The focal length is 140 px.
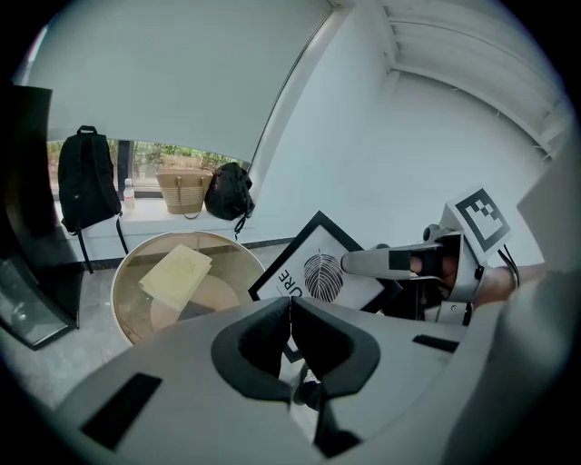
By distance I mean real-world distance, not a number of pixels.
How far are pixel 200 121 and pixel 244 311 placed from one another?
1089mm

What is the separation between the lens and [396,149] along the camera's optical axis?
1204 millimetres

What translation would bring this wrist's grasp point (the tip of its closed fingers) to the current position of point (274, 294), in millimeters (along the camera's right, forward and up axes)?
(-33, 104, -51)

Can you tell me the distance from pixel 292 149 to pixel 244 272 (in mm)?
972

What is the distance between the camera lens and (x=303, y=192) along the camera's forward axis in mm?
1436

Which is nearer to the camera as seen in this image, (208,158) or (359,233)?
(208,158)

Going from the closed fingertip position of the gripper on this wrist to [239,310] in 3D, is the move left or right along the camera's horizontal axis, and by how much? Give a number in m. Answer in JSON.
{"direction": "left", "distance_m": 0.040}

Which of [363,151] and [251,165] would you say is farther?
[363,151]

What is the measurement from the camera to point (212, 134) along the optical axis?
2.462ft

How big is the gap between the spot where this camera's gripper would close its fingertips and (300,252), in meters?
0.101

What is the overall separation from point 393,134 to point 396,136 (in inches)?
1.56

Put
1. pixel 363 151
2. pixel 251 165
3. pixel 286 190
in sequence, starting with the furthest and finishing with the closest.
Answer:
pixel 363 151
pixel 286 190
pixel 251 165

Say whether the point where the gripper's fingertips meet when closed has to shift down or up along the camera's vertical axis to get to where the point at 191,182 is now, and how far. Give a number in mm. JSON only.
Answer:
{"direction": "up", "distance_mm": 363}

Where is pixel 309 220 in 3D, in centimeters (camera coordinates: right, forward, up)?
(26.1, 186.7, 15.4)

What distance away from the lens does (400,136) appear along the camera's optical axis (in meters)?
1.139

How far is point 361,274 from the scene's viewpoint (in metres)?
0.137

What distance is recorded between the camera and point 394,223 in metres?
1.333

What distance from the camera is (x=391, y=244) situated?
1368mm

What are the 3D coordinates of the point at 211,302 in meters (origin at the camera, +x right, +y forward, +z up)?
(-0.416, 0.619, -0.378)

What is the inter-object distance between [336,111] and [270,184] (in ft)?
3.077

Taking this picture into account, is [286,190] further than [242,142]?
Yes

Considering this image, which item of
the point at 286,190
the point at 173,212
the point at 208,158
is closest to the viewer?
the point at 173,212

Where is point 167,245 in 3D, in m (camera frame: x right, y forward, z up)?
(-0.564, 0.508, -0.066)

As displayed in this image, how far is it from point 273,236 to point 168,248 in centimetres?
112.0

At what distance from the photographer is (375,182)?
1417 millimetres

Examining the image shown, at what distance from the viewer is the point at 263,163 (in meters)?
1.014

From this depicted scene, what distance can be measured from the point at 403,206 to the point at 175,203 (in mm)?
2044
